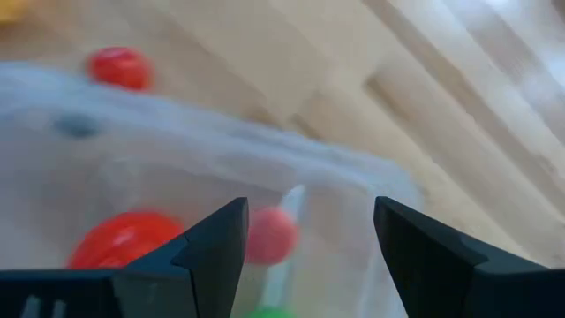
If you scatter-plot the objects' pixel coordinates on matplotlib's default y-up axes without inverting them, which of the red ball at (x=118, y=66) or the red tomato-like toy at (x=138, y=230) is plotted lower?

The red ball.

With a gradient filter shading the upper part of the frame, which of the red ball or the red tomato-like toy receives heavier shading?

The red ball.

